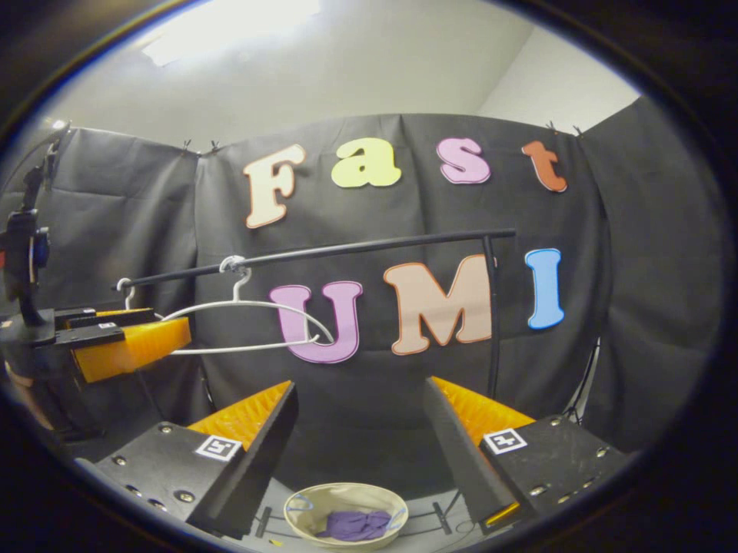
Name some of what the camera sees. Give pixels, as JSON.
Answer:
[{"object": "hamper", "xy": [347, 498]}]

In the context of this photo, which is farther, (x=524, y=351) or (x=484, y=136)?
(x=484, y=136)

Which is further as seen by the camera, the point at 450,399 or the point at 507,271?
the point at 507,271

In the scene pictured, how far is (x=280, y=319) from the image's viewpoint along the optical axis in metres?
0.75

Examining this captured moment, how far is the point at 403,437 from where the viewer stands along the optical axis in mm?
676

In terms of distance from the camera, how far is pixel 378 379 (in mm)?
706

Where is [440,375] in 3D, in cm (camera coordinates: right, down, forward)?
(22.4, 34.8, 68.5)

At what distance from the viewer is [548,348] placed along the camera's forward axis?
65.6 centimetres

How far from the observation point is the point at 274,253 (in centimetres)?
78.1

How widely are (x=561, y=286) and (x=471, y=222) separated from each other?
1.395 feet

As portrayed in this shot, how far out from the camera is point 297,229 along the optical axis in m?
0.78

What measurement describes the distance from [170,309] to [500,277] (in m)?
1.09

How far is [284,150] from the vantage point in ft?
2.70

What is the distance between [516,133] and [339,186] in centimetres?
84.8

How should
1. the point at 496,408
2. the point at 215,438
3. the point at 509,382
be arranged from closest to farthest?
1. the point at 215,438
2. the point at 496,408
3. the point at 509,382

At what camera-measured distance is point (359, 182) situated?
78.5 centimetres

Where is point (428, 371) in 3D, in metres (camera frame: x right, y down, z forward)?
(0.186, 0.329, 0.691)

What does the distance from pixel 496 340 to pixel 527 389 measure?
0.52 m
